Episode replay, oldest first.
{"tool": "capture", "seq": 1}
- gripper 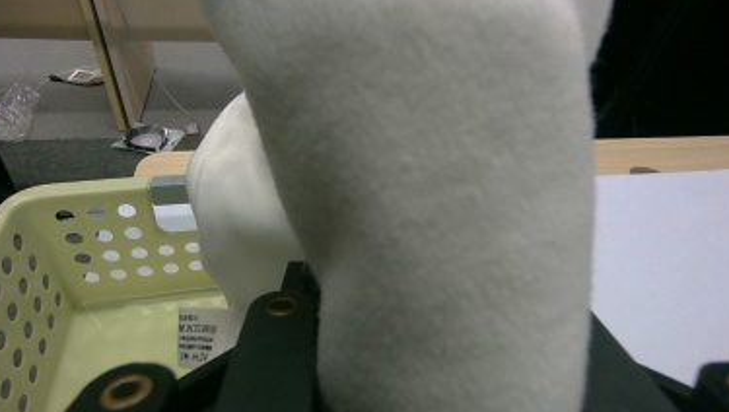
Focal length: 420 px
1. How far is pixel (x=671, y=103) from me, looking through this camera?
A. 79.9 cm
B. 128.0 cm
B
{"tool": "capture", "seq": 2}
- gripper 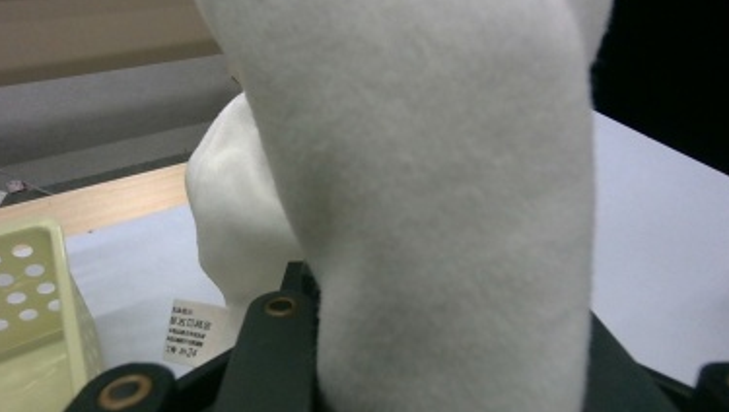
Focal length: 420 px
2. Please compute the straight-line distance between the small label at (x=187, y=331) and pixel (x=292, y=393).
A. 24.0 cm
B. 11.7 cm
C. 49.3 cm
A
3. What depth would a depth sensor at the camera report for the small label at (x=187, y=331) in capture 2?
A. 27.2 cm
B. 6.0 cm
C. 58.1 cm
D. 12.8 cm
A
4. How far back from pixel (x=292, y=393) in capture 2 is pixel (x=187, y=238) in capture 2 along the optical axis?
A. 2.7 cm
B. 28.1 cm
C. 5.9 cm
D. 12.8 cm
B
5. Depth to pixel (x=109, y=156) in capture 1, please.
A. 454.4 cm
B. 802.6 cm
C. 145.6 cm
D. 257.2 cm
C
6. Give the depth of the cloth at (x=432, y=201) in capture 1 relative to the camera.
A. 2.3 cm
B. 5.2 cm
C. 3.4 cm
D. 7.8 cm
B
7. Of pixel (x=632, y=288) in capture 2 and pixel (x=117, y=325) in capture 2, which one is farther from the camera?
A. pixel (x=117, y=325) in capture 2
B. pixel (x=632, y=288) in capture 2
B
